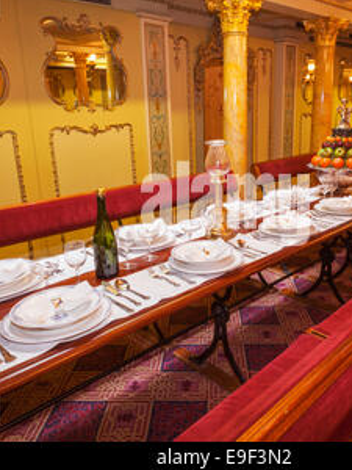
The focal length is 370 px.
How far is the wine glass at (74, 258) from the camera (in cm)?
135.4
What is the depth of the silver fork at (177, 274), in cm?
148.6
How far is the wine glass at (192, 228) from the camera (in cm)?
194.9
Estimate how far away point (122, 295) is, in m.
1.336
